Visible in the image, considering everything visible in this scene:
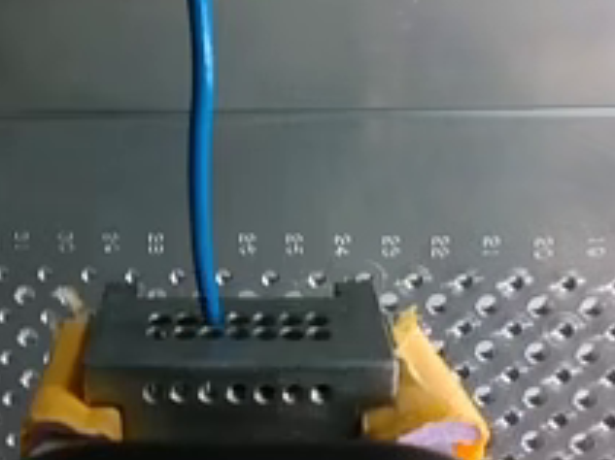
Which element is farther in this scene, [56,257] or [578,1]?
[56,257]

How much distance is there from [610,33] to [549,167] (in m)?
0.06

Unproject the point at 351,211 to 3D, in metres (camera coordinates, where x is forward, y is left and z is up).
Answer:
(0.366, -0.018, 0.008)

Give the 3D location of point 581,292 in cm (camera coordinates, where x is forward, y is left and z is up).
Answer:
(37.0, -11.0, -2.5)

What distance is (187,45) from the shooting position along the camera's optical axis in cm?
35.3

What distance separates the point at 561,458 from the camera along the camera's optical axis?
391mm

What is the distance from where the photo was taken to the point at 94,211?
0.37 meters

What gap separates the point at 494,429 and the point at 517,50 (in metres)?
0.16

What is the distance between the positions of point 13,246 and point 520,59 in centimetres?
22.5

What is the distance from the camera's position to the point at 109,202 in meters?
0.37

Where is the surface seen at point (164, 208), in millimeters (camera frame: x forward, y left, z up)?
(369, 61, 9)

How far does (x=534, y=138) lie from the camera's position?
0.36 metres

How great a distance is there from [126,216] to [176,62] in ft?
0.23

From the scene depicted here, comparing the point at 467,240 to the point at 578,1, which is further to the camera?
the point at 467,240

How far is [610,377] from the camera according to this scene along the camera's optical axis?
1.245ft

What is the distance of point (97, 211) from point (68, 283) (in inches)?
1.43

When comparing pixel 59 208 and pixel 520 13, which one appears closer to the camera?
pixel 520 13

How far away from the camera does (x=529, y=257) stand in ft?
1.20

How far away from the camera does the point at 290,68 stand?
354 mm

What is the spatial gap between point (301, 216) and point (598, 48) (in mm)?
131

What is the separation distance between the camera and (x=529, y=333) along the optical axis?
37.4 cm
